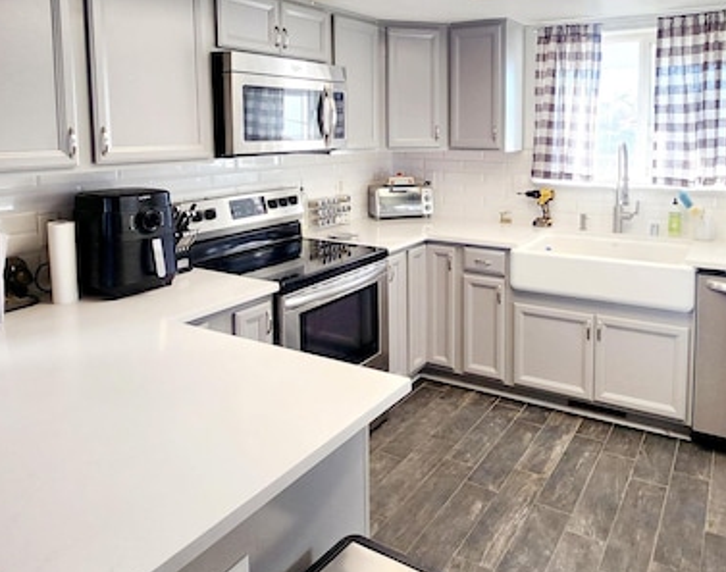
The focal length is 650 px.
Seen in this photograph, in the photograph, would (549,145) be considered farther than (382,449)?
Yes

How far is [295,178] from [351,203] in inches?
21.9

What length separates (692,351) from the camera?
3.00m

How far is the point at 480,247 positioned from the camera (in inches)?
140

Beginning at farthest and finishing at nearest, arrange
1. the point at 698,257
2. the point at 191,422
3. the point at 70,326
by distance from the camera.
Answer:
1. the point at 698,257
2. the point at 70,326
3. the point at 191,422

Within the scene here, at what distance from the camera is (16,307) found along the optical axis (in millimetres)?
2358

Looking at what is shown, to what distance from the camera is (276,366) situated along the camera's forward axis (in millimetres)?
1701

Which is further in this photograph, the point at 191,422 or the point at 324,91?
the point at 324,91

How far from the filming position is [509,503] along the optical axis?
2.67m

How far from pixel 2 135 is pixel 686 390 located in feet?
9.76

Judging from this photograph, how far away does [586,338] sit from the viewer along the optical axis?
3.28m

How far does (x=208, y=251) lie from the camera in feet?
9.90

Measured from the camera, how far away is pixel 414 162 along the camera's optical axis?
4.38 meters

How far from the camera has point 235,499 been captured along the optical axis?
3.65 ft

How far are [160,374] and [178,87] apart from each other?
136 centimetres

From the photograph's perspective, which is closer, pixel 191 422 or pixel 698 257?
pixel 191 422

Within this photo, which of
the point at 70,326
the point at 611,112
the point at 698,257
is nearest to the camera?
the point at 70,326

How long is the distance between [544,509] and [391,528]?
24.5 inches

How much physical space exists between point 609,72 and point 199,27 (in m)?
2.35

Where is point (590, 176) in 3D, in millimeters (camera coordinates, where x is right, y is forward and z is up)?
(1364, 3764, 659)

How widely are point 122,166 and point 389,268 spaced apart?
4.52 feet

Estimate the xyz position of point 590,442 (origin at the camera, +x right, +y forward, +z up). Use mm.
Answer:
(1119, 3148, -761)

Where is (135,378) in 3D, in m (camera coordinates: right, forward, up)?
(-0.55, 1.66, -0.22)
